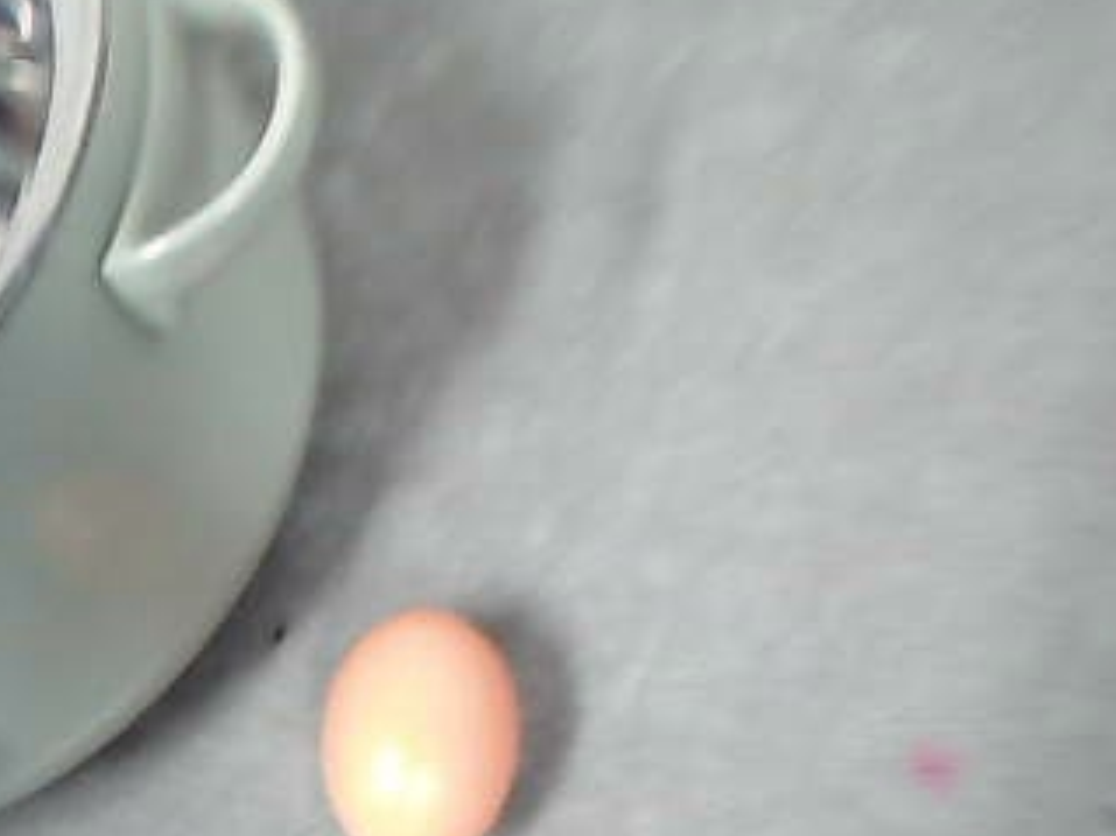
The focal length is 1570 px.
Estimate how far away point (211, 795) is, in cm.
38.2
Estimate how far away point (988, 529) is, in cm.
35.1
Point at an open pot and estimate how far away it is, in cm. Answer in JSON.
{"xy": [61, 533], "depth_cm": 31.2}
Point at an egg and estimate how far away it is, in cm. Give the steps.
Position in the image: (421, 739)
Endpoints: (320, 739), (523, 739)
Size in pixels = 523 - 320 = 203 px
Real size ≈ 4.4 cm
Distance = focal length × real size / size in pixels = 1570 × 4.4 / 203 = 34.0 cm
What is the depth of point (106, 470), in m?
0.313
